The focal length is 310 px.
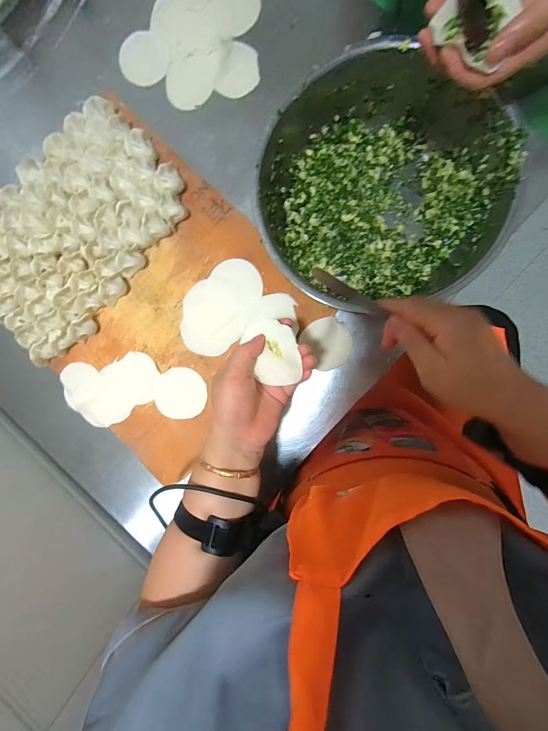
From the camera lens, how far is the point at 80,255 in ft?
1.450

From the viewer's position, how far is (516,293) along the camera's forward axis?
3.324 feet

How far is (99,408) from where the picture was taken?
1.515ft

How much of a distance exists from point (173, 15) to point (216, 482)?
631mm

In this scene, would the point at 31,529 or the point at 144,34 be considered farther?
the point at 31,529

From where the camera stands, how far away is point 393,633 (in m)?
0.191

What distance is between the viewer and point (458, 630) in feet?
0.505

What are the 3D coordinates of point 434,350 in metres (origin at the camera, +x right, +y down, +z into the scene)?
(0.132, -0.012, 0.255)

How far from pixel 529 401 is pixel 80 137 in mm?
597

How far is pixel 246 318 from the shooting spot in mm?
429

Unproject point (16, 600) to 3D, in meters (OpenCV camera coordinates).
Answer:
(-0.446, 0.406, 0.533)

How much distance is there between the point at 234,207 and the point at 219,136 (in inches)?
4.20

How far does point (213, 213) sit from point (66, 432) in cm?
40.4

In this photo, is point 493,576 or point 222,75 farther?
point 222,75

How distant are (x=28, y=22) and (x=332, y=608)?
2.709 ft

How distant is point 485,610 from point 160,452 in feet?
1.336

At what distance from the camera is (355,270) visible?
418 mm

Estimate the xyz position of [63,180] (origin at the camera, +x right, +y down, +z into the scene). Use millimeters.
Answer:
(-292, -256, 427)

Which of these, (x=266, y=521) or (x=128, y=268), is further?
(x=128, y=268)

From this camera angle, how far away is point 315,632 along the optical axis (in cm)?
17.8

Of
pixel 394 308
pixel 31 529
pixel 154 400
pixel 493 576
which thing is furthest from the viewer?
pixel 31 529

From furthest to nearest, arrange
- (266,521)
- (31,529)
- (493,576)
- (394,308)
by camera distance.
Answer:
(31,529) > (266,521) > (394,308) > (493,576)

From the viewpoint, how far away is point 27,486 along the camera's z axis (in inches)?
22.99
